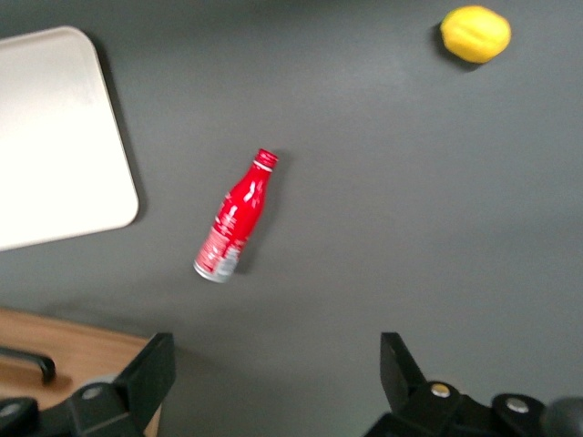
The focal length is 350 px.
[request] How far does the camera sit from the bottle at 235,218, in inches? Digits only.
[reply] 17.9
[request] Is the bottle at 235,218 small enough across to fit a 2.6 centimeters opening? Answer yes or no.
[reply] no
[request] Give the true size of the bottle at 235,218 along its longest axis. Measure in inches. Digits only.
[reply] 7.5
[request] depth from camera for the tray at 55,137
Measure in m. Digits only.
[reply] 0.485
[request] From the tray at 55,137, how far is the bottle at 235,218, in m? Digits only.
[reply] 0.284
